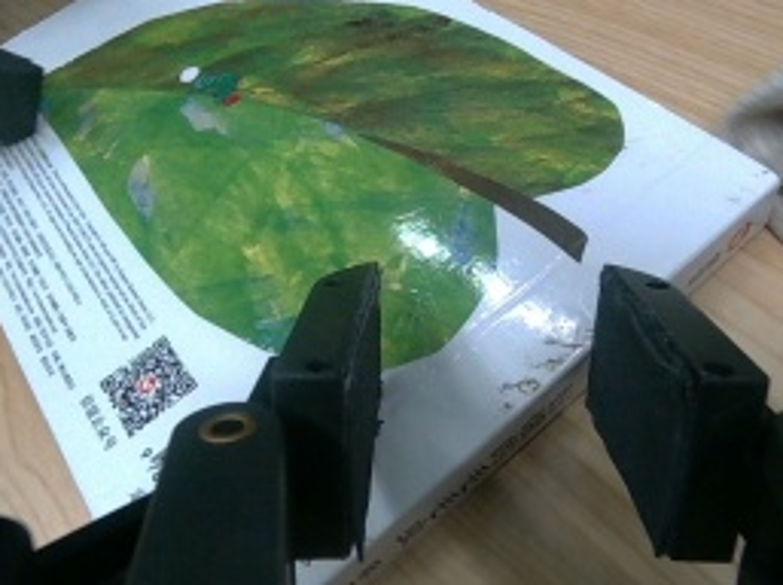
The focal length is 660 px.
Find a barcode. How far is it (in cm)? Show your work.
Location: (150, 382)
Endpoints: (117, 408), (181, 361)
Size in pixels = sqrt((181 - 117)^2 + (408 - 361)^2) = 79 px
True size: about 1.3 cm
Distance from the camera = focal length * true size / size in pixels = 660 * 1.3 / 79 = 10.9 cm
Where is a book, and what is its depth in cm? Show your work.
Location: (309, 123)
Endpoints: (52, 425), (516, 24)
Size in pixels = sqrt((516 - 52)^2 + (425 - 24)^2) = 613 px
True size: about 12.7 cm
Distance from the camera = focal length * true size / size in pixels = 660 * 12.7 / 613 = 13.7 cm
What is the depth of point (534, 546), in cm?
10.9
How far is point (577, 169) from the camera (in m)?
0.12
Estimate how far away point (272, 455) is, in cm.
6.2
